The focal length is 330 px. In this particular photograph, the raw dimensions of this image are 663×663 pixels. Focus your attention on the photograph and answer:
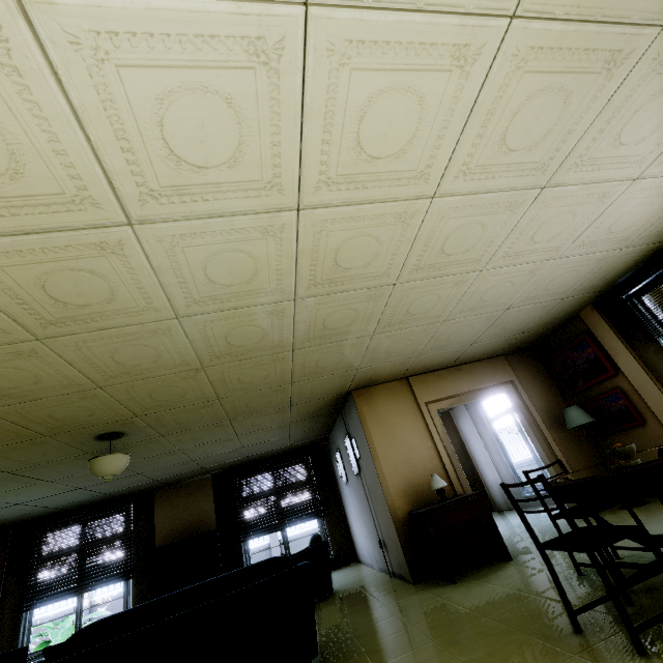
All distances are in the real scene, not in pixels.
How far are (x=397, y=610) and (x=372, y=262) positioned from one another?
3.75 metres

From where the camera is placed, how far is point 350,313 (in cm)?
350

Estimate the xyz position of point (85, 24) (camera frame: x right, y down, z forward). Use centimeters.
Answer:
(-90, -112, 121)

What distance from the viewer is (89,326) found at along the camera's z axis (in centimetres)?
257

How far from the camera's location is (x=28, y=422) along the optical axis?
11.7ft

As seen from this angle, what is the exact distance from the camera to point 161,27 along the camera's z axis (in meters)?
1.27

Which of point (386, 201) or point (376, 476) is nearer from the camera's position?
point (386, 201)

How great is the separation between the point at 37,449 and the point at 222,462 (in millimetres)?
3953

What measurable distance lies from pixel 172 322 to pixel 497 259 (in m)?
3.17

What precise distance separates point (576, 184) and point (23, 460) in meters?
6.99

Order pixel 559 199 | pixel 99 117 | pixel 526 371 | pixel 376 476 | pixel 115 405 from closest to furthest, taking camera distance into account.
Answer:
1. pixel 99 117
2. pixel 559 199
3. pixel 115 405
4. pixel 376 476
5. pixel 526 371

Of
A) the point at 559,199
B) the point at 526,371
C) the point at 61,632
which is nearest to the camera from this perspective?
the point at 559,199

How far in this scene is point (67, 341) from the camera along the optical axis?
2.65 meters

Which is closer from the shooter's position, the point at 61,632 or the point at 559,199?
the point at 559,199

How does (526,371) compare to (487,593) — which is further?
(526,371)

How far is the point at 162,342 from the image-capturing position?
301 centimetres

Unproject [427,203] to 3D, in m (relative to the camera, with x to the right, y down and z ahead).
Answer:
(0.71, -0.94, 2.45)

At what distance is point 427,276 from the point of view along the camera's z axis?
329 cm

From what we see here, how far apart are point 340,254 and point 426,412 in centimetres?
389

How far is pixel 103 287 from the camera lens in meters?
2.28

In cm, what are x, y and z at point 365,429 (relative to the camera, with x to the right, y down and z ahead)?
(55, 159, 539)

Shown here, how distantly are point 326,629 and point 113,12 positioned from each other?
5265mm

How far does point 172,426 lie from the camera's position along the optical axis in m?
4.85
